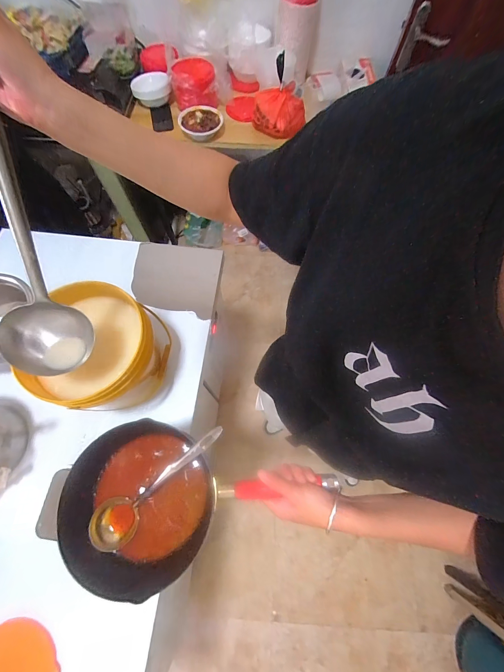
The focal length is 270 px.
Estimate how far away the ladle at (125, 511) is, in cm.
41.6
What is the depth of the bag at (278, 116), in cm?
101.0
